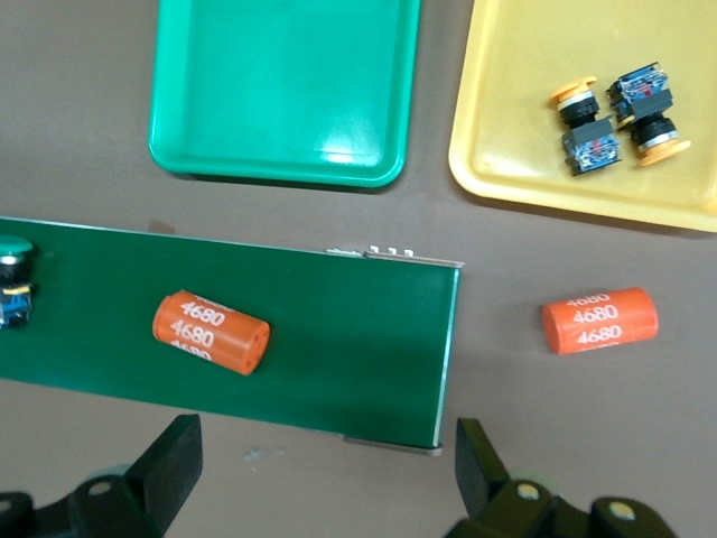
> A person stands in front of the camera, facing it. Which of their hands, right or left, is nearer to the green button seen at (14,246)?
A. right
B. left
A
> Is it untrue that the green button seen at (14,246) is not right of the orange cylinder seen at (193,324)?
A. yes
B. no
B
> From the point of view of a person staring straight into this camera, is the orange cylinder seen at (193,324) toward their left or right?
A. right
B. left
A
